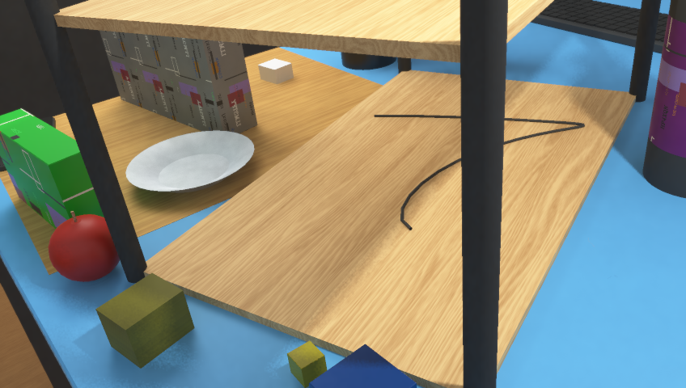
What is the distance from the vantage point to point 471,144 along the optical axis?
27.6 centimetres

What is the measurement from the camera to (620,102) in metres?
0.719

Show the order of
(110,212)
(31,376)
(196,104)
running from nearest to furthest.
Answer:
(110,212) → (196,104) → (31,376)

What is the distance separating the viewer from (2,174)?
2.463 feet

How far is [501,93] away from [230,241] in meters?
0.349

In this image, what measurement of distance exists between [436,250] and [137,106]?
0.580m

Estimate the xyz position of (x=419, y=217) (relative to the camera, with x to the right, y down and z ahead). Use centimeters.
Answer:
(7.0, 2.1, 55.6)

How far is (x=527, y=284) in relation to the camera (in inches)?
18.12

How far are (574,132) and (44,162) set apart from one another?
537 mm

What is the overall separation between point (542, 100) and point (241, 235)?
41.7 centimetres

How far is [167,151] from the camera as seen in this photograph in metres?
0.726

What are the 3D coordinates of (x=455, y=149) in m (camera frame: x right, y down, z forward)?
(0.123, -0.049, 0.662)

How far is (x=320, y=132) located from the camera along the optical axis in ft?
2.421

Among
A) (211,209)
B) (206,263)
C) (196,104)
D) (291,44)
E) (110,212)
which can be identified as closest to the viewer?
(291,44)

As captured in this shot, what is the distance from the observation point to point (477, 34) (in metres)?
0.249

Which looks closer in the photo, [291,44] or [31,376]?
[291,44]

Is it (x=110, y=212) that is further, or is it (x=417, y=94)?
(x=417, y=94)

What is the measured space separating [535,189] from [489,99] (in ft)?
1.102

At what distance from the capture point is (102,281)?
21.11 inches

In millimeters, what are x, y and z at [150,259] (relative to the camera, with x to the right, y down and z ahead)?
(-173, 58, 544)

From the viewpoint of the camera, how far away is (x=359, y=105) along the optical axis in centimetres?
79.6

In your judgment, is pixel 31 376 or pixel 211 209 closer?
pixel 211 209
